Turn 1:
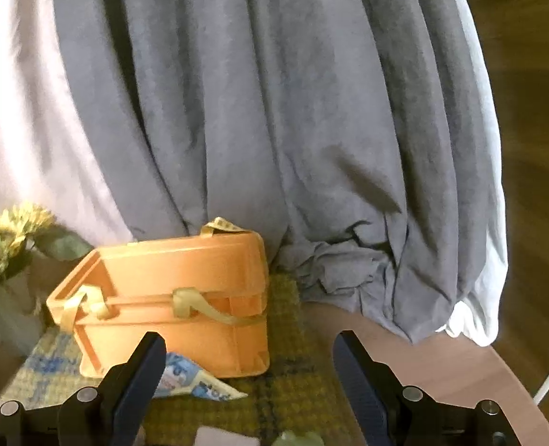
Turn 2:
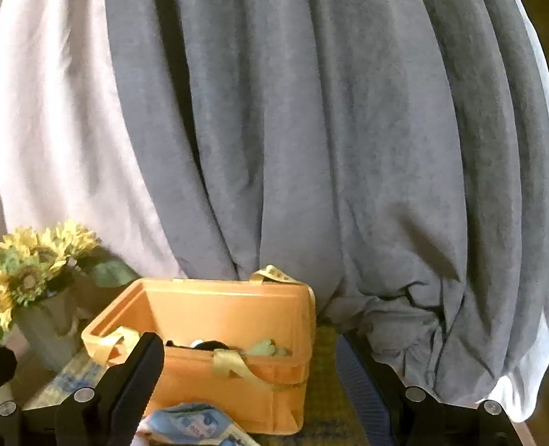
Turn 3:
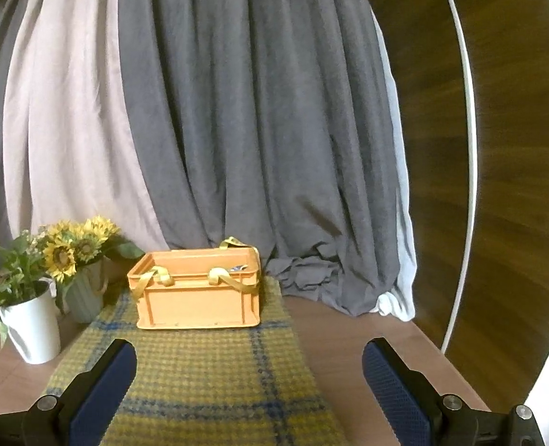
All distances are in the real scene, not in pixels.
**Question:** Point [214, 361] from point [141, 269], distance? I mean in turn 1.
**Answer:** That's roughly 21.4 cm.

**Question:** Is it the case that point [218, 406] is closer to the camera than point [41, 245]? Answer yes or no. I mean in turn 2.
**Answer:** Yes.

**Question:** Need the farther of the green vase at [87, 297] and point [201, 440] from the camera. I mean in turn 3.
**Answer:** The green vase at [87, 297] is the farther one.

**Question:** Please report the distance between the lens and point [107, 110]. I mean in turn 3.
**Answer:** Approximately 67.4 cm.

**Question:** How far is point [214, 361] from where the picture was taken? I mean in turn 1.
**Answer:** That's 34.2 cm.

